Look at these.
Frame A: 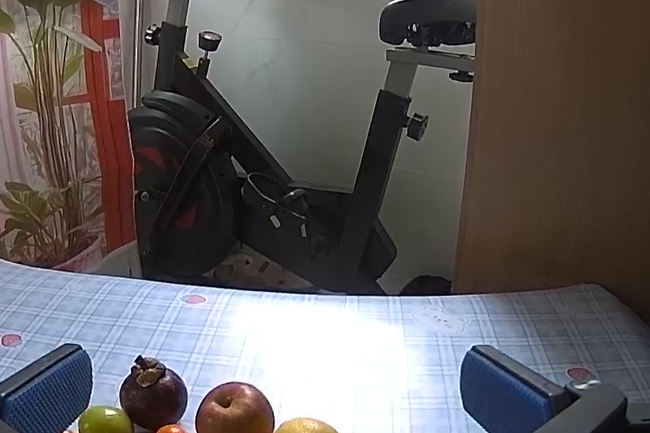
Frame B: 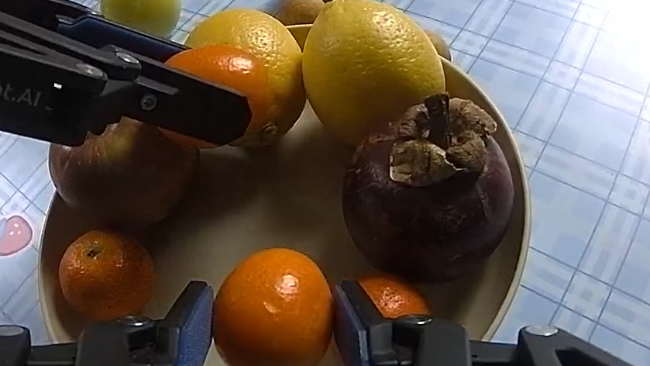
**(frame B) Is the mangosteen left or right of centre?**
Right

